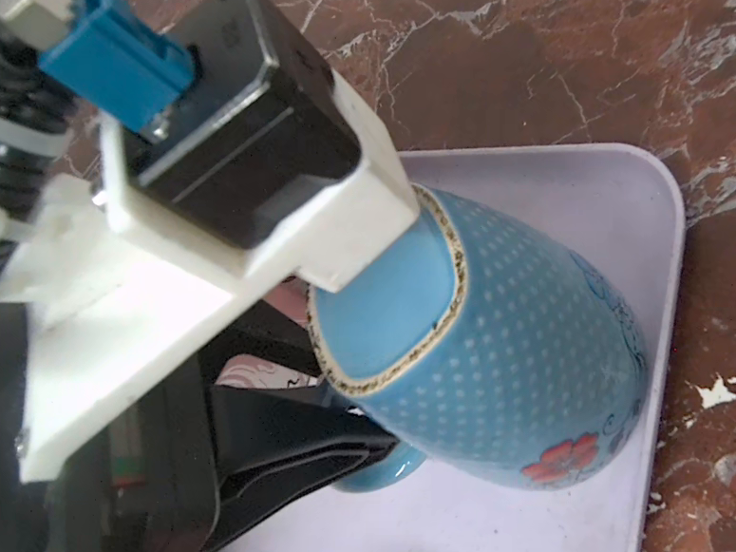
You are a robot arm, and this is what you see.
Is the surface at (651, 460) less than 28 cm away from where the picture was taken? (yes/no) Yes.
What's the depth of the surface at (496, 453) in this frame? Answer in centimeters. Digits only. 17.3
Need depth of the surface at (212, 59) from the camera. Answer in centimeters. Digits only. 10.9
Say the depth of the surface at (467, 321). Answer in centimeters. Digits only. 15.5
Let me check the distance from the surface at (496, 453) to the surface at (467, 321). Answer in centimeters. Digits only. 4.1
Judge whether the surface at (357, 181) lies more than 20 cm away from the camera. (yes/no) No.
